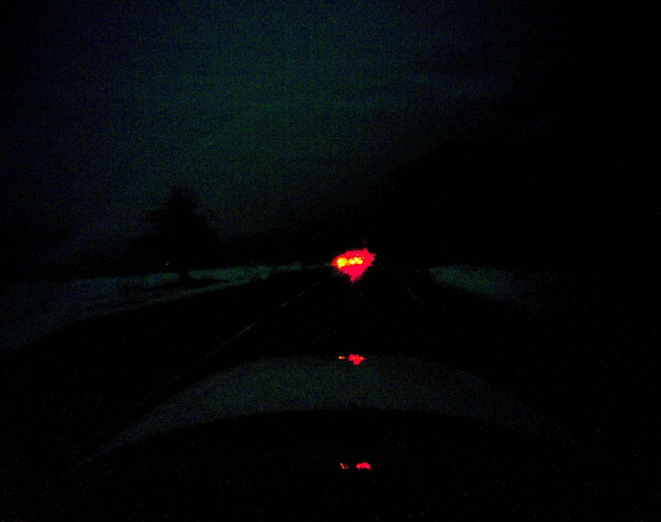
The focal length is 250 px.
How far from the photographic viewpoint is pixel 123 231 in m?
7.90

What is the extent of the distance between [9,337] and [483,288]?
15.6 meters

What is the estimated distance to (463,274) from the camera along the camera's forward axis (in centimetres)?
1808

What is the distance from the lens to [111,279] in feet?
25.3

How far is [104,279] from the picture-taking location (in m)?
7.62

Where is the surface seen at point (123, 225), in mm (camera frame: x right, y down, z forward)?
(-6731, -1053, 7861)

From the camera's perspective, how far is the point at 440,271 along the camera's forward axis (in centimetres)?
2399

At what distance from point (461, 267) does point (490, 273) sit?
7808 millimetres

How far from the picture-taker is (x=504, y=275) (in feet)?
46.2

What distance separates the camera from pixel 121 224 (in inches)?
307

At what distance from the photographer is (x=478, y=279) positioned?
14068mm

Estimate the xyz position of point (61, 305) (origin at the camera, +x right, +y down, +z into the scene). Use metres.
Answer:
(-9.80, 1.63, 8.85)

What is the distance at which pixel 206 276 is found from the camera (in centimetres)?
2050

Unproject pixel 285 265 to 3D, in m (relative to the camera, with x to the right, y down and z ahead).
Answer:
(-6.86, 0.78, 34.33)
